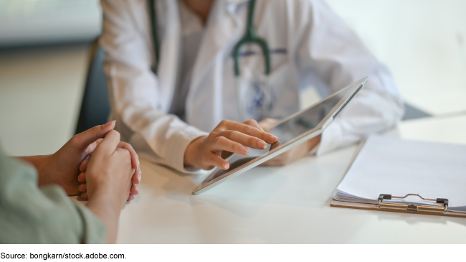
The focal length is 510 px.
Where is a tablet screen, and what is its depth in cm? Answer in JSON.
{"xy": [287, 131], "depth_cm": 68.1}
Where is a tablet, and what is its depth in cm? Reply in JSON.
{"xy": [287, 135], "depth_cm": 65.8}
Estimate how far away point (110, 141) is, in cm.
63.6
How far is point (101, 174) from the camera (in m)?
0.61
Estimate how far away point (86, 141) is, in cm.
62.8
